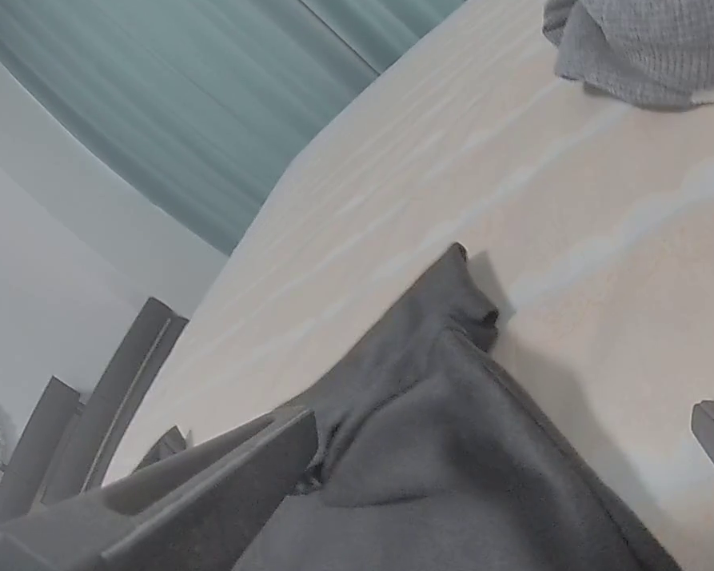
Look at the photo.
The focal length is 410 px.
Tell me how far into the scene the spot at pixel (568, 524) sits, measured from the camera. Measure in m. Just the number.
0.080
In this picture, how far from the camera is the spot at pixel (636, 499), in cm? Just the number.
7.7
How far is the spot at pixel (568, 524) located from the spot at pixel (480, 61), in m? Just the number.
0.424
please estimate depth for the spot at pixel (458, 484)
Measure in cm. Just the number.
11.2
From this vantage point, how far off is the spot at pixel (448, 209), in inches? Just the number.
9.4
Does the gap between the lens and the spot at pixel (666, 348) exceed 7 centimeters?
Yes
